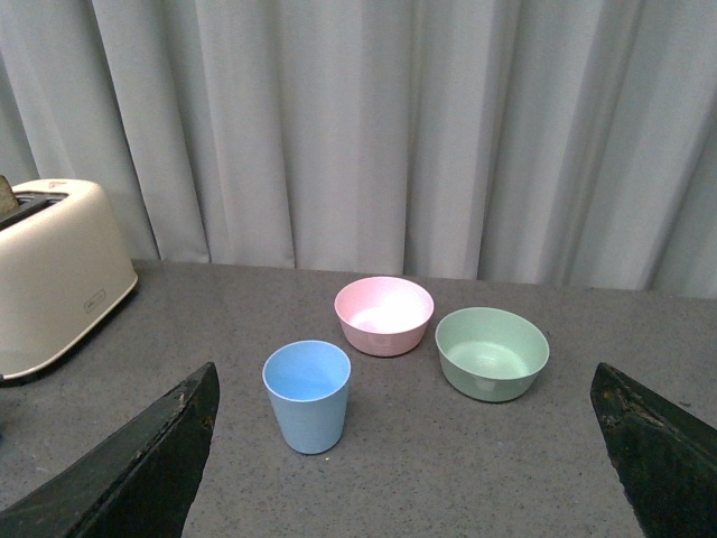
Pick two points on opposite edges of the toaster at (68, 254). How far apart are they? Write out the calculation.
True size: about 21.7 cm
Edges: (68, 179), (68, 349)
Size in the image = 349 - 179 = 170 px
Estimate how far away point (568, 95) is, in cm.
54.9
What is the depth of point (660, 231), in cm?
61.9
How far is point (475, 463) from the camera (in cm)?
40.2
